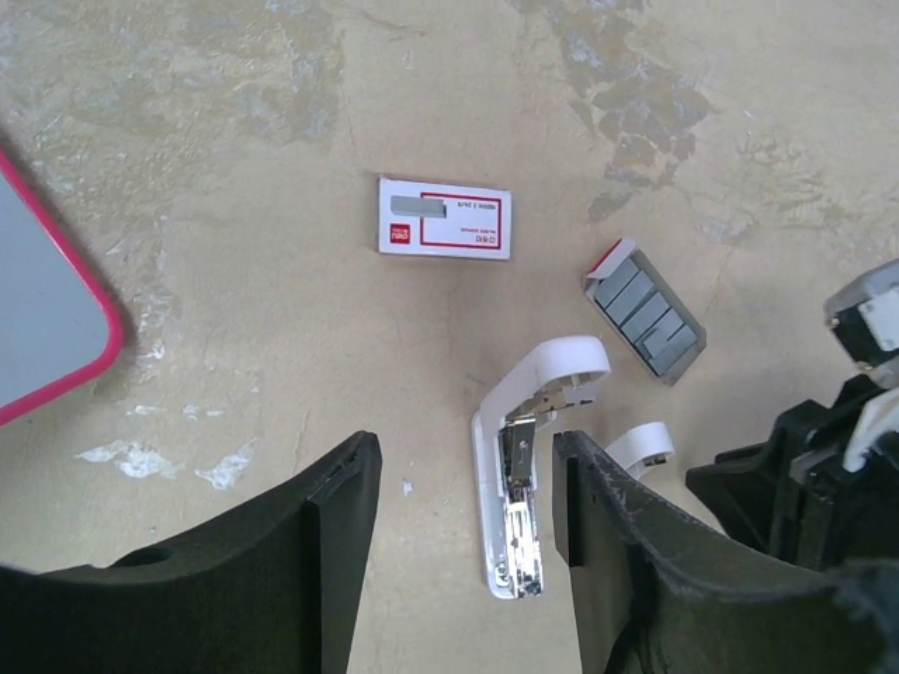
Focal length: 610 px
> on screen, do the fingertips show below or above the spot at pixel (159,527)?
above
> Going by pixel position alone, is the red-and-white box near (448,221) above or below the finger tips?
above
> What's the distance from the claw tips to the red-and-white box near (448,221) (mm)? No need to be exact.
around 182 mm
